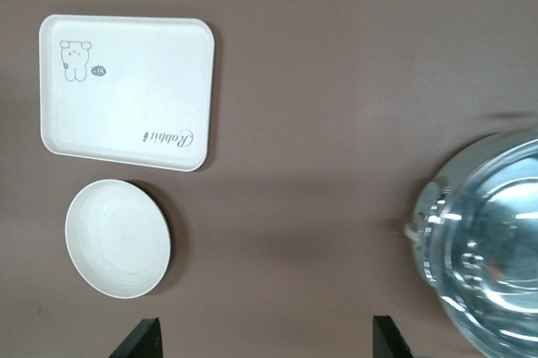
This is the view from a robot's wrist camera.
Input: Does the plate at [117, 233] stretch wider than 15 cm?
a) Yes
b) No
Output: a
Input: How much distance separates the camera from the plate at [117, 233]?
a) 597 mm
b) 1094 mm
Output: a
